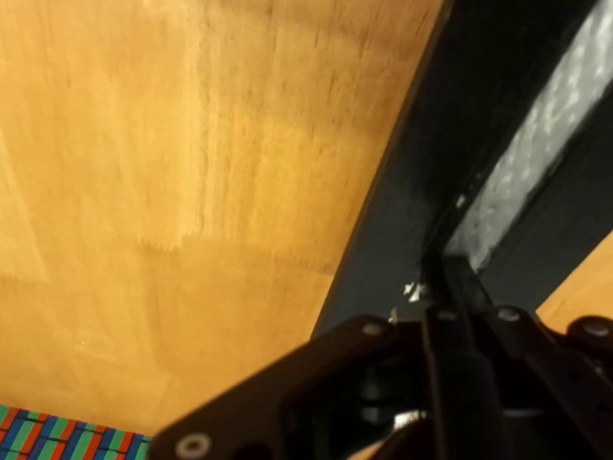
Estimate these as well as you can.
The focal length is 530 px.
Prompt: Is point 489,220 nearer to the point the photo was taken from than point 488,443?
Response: No

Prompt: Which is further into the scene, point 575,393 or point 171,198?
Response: Point 171,198

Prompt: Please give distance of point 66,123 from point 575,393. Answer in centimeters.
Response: 21.6 cm

